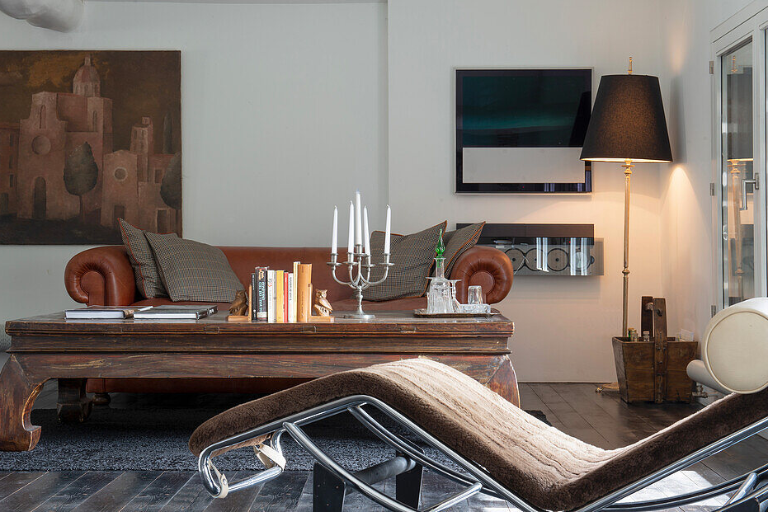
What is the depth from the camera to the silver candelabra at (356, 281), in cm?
320.9
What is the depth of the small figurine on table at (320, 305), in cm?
318.6
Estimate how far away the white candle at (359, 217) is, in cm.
311.1
